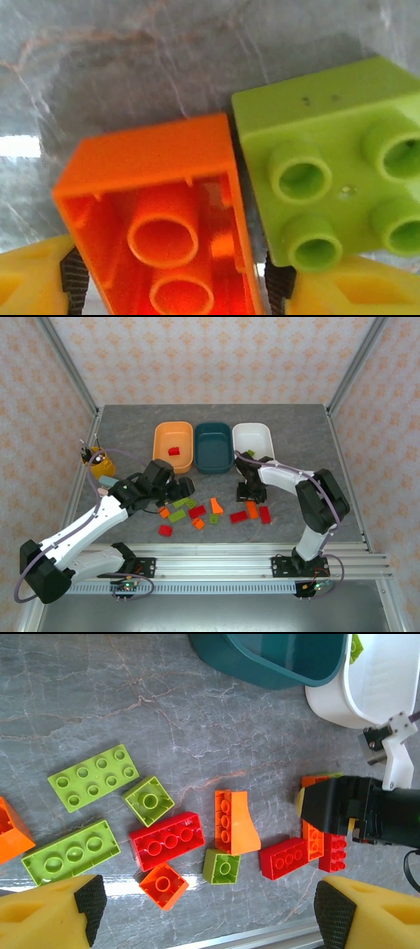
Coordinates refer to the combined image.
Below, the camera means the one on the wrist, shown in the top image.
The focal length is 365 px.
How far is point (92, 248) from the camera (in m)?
0.069
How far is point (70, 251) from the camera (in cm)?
8.1
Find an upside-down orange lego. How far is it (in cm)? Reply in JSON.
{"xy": [162, 192], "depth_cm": 6.5}
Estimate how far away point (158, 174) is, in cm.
6.1
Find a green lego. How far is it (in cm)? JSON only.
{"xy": [344, 164], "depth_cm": 6.2}
